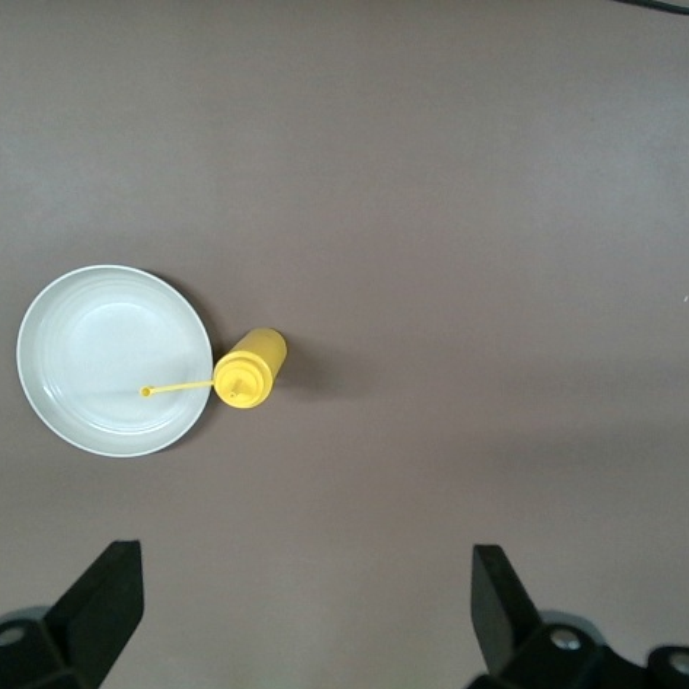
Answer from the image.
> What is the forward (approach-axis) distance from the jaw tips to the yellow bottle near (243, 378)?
28.1 centimetres
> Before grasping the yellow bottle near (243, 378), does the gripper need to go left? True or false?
True
